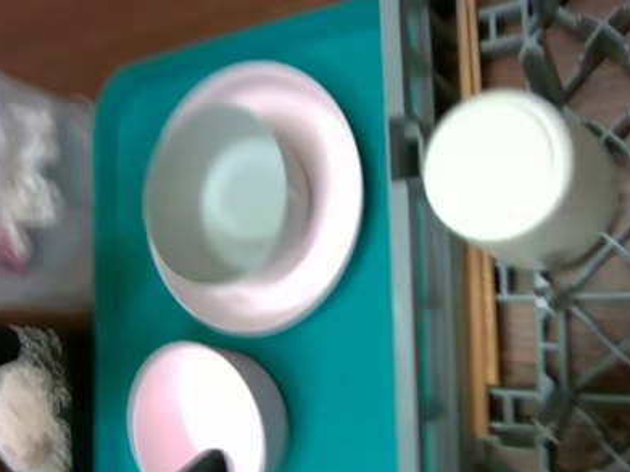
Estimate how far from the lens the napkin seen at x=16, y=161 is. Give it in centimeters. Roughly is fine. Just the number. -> 45
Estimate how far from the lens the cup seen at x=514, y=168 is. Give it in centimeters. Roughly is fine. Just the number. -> 19
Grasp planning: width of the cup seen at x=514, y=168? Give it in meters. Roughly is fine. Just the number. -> 0.06
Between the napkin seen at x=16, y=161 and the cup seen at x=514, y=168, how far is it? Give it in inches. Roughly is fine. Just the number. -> 17
